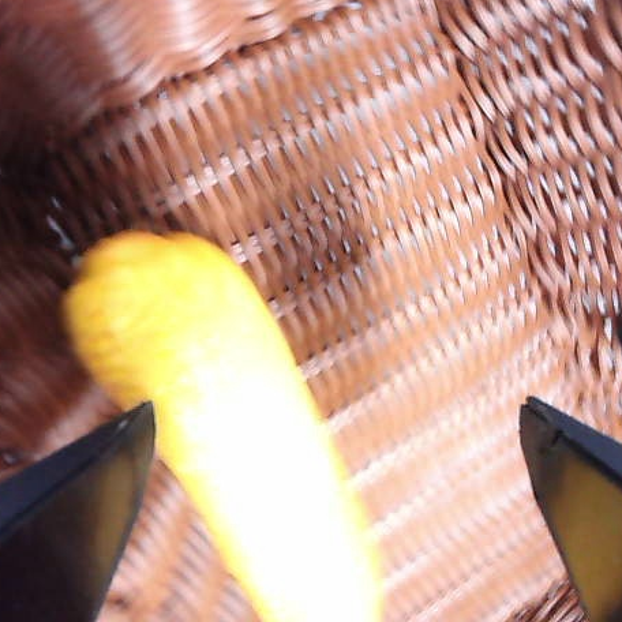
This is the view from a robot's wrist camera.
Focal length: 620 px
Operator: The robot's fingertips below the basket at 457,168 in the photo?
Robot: yes
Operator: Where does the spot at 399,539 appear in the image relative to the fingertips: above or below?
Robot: below
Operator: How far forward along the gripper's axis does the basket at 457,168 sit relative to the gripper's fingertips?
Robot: roughly 9.4 cm
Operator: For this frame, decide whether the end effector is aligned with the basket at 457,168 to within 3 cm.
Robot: no
